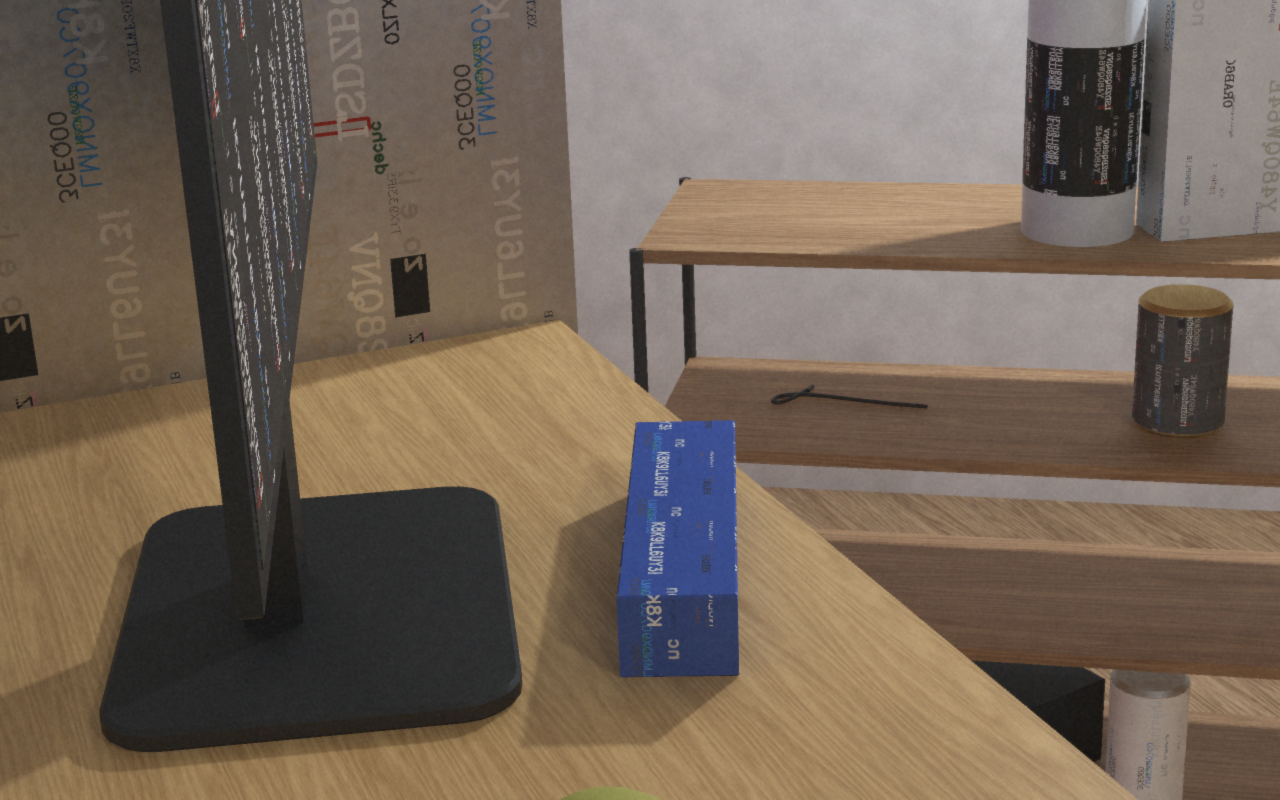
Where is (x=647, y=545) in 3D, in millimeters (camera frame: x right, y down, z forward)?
(3, 62, 853)

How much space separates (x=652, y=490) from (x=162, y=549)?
233mm

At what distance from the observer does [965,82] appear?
2946 millimetres

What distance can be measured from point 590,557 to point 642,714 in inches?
5.82

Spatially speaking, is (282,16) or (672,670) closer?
(672,670)

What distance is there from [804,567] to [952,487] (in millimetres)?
2313

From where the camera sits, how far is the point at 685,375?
1.791 m

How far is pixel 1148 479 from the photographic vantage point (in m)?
1.562

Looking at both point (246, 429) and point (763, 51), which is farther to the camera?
point (763, 51)

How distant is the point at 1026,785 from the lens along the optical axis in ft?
2.414

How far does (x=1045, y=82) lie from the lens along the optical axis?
1.512 meters

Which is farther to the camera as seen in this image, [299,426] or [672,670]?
[299,426]

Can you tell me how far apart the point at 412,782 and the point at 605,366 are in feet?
1.489

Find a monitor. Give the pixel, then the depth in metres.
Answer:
[364,565], 0.909 metres

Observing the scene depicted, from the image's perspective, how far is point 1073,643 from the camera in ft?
5.407

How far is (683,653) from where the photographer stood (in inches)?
32.16

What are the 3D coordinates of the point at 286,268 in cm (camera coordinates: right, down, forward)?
(-13.9, -5.2, 78.3)

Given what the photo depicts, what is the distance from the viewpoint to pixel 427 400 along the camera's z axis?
1.130 m
